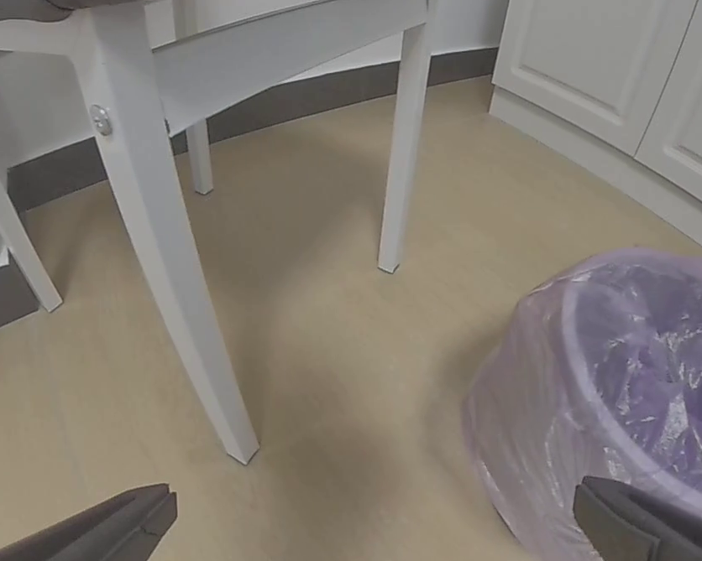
larger camera distance point (33, 44) or point (399, 389):
point (399, 389)
range to point (475, 496):
41 centimetres
real distance point (399, 389) to point (82, 194):
68 centimetres
line length point (80, 285) to point (652, 238):
100 centimetres
distance camera to point (80, 285):
58 centimetres
distance camera to point (82, 194):
74 centimetres
point (605, 199) depth:
81 centimetres
point (652, 238) z-depth:
74 centimetres
